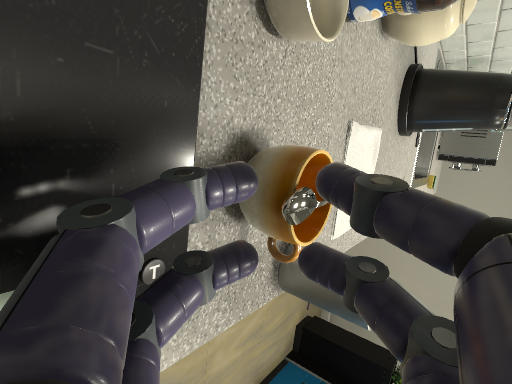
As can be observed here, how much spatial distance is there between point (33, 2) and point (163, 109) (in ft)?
0.24

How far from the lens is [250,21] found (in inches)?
9.75

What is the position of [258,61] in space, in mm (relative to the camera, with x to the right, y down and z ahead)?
(2, -118, 266)

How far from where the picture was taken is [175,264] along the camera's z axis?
13.8cm

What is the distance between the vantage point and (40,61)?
0.12 m

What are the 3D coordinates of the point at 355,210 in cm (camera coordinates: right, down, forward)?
(3.8, 0.7, 11.4)

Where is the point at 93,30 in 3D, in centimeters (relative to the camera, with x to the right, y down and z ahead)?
(-7.6, -7.6, 13.8)

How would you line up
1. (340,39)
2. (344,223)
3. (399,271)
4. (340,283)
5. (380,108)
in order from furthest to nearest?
1. (399,271)
2. (380,108)
3. (344,223)
4. (340,39)
5. (340,283)

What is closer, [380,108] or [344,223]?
[344,223]

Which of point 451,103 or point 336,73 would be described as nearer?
point 336,73

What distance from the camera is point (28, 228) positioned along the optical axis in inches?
5.19

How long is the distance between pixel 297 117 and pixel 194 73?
175mm

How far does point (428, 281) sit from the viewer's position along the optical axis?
2779 millimetres

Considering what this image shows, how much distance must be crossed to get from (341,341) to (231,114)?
9.589 feet

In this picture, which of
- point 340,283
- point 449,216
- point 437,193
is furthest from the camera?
point 437,193

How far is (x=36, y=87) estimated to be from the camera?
0.409 feet

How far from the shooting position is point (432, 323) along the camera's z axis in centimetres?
10.4

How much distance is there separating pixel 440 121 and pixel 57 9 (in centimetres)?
77.9

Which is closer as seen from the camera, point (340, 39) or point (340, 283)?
point (340, 283)

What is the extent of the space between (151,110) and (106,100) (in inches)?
1.02

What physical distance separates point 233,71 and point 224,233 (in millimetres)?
141

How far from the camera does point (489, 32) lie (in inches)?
36.05

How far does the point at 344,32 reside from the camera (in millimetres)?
398
